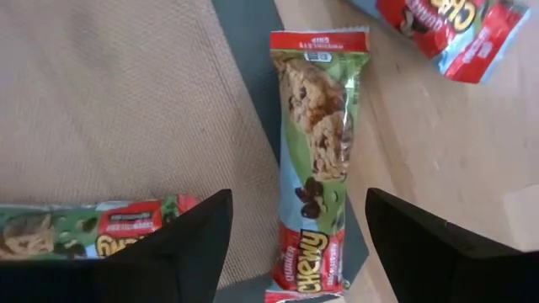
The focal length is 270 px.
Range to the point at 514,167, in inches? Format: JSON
{"answer_in": 4.8}
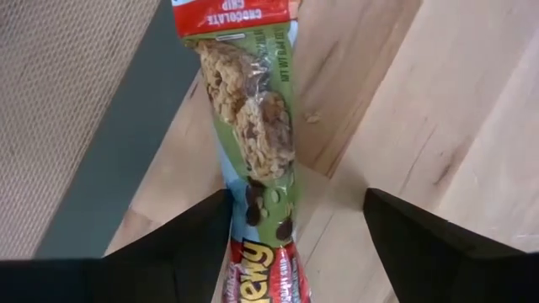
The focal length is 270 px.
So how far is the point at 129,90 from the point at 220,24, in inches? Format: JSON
{"answer_in": 2.0}
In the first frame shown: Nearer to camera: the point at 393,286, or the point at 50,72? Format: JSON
{"answer": "point at 393,286"}
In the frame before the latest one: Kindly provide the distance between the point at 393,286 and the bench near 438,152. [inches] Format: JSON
{"answer_in": 2.7}
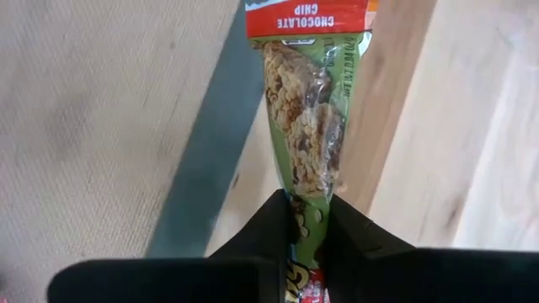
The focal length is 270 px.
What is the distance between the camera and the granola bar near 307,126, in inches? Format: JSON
{"answer_in": 3.2}
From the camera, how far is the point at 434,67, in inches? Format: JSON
{"answer_in": 5.3}
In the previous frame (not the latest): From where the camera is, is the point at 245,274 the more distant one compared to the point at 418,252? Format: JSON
{"answer": true}
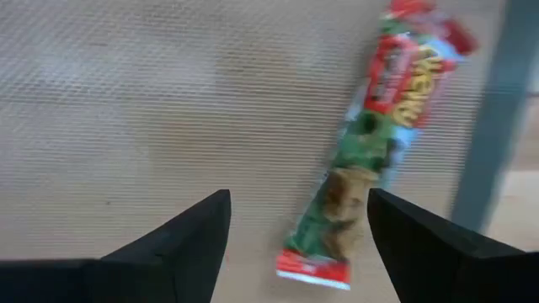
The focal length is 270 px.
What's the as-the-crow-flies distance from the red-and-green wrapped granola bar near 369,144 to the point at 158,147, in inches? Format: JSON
{"answer_in": 4.0}
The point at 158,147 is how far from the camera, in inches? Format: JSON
{"answer_in": 5.3}
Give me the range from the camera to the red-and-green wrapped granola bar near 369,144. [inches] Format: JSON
{"answer_in": 4.9}
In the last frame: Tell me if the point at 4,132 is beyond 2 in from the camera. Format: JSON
{"answer": true}
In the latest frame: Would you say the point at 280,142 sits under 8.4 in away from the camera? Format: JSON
{"answer": true}
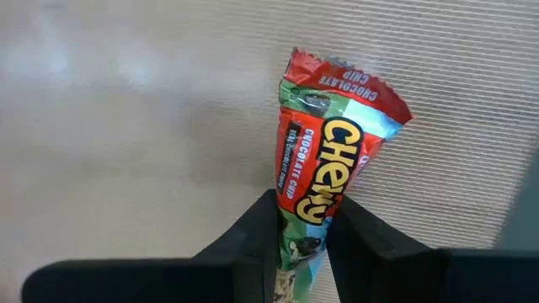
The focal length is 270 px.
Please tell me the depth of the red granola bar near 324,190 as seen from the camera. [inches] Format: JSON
{"answer_in": 3.2}
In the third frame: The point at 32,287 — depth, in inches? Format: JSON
{"answer_in": 5.1}
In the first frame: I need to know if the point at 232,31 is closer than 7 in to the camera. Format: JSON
{"answer": true}
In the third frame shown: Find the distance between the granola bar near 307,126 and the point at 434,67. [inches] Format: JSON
{"answer_in": 3.7}
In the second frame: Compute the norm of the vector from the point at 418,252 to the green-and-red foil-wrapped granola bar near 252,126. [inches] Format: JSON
{"answer_in": 2.4}
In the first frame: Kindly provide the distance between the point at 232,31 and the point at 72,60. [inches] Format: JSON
{"answer_in": 3.4}
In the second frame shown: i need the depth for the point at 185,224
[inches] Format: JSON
{"answer_in": 2.9}
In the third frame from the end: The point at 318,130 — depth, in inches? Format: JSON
{"answer_in": 3.2}
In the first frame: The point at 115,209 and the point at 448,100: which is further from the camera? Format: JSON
{"answer": "point at 115,209"}
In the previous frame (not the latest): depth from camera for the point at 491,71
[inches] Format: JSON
{"answer_in": 5.5}
